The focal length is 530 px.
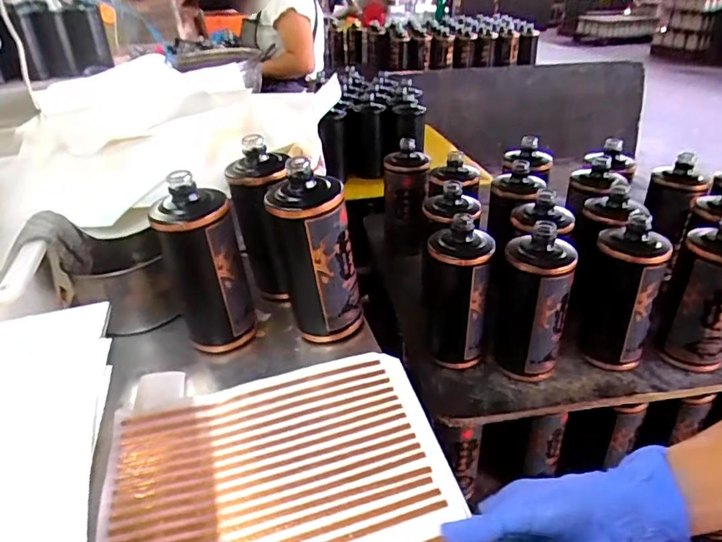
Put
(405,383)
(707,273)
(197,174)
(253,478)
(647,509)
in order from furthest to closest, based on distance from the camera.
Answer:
(197,174) > (707,273) > (405,383) > (253,478) > (647,509)

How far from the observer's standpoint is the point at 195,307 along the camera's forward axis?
0.580m

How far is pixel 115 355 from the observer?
62.0cm

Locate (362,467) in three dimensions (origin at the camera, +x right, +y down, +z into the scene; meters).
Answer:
(0.001, 0.165, 0.445)

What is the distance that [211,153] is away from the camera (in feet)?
2.500

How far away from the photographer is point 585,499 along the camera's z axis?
34.8cm

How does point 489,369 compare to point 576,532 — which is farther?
point 489,369

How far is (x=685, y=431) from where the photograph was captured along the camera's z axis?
0.707 metres

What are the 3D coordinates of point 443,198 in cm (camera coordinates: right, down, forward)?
(11.2, -9.8, 72.1)

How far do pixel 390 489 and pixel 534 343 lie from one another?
0.926 feet

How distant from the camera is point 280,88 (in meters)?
1.997

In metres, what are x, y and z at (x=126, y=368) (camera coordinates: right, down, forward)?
(-0.265, 0.110, 0.600)

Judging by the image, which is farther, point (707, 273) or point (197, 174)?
point (197, 174)

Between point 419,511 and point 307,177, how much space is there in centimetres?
31.2

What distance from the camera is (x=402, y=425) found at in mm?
476

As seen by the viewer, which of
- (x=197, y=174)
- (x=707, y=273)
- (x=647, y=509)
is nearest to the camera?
(x=647, y=509)

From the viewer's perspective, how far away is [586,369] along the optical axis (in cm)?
66.8

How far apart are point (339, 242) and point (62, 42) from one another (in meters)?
1.391

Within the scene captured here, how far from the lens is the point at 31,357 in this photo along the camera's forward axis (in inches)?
16.09

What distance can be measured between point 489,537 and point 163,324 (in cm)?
45.7

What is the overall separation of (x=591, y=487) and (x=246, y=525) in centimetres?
25.4

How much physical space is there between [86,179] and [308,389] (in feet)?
1.548
